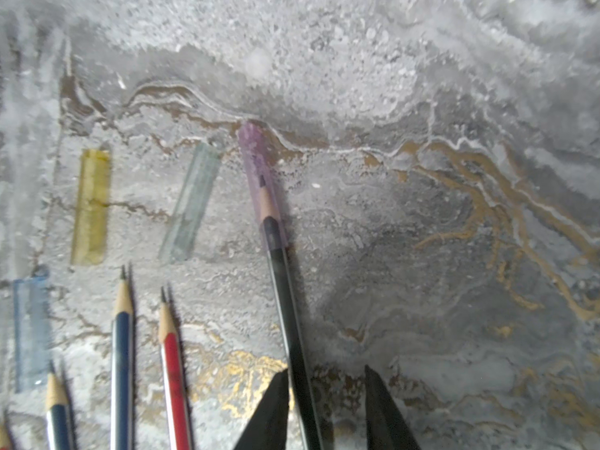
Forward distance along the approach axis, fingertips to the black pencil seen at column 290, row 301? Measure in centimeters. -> 2.1
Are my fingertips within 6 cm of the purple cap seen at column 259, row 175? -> no
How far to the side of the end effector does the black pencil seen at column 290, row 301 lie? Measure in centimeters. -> left: 1.6
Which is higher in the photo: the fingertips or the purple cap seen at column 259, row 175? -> the purple cap seen at column 259, row 175
